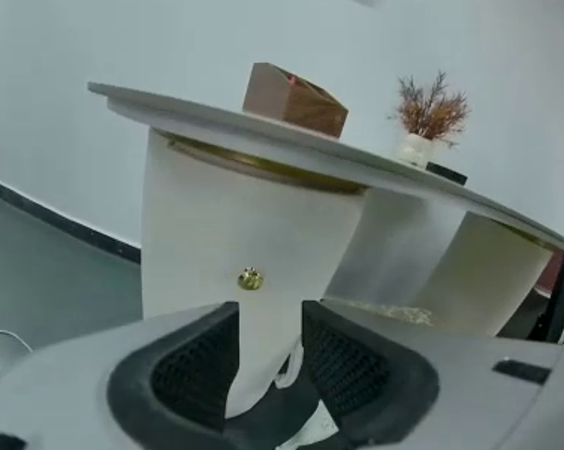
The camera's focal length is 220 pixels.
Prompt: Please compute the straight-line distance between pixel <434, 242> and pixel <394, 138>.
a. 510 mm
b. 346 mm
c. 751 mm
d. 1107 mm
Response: a

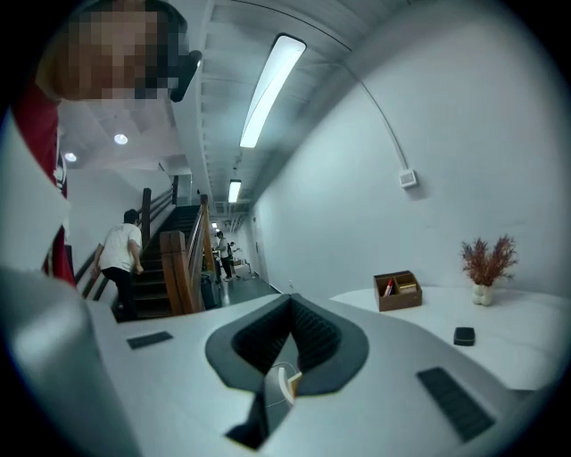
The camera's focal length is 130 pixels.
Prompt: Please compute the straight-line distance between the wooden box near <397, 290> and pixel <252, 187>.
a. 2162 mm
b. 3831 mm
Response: b

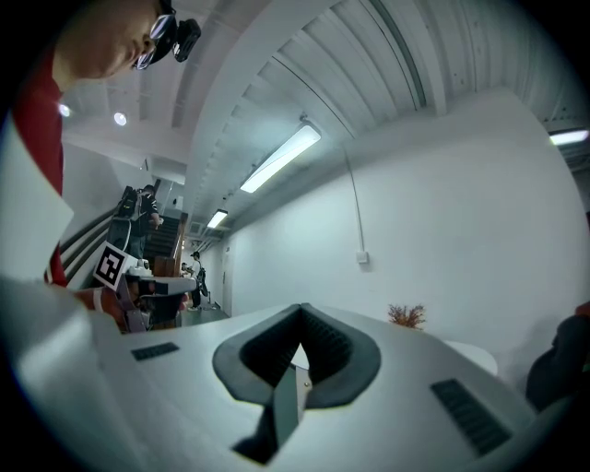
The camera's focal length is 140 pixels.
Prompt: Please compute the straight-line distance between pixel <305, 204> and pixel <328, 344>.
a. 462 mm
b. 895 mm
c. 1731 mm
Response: c

